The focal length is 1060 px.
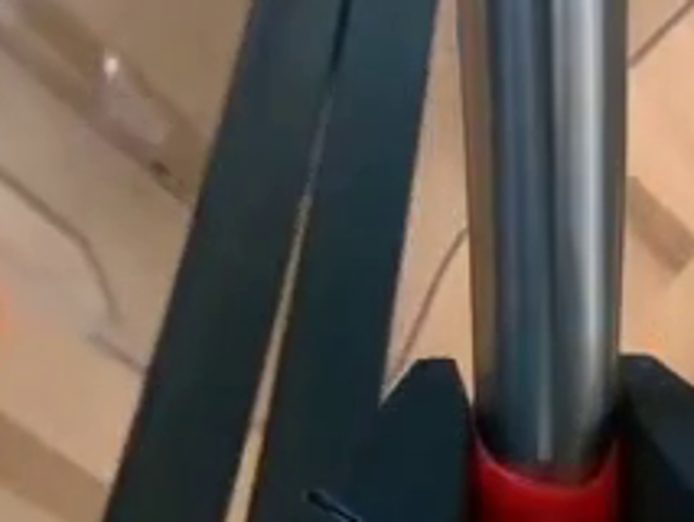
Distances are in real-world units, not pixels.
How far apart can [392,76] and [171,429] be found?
0.079 m

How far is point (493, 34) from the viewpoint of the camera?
0.079m

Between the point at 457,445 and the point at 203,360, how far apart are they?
11.2 centimetres

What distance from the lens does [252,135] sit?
201 millimetres

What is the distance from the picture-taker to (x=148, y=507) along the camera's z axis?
18.7 centimetres

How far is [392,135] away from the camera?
208mm

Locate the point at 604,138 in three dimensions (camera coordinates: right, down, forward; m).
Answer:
(0.020, -0.009, 0.081)

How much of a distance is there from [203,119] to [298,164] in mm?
106

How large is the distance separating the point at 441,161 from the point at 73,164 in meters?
0.104

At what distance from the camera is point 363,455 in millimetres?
83

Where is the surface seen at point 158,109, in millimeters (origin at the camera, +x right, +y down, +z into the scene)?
(-51, -42, 298)

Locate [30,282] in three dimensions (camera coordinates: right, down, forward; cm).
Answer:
(-8.7, 0.6, 30.7)

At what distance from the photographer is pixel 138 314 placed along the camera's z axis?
0.313 meters

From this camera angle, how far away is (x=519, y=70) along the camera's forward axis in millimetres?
79

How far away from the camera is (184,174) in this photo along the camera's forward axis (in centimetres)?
30.5

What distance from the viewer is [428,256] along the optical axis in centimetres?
32.2
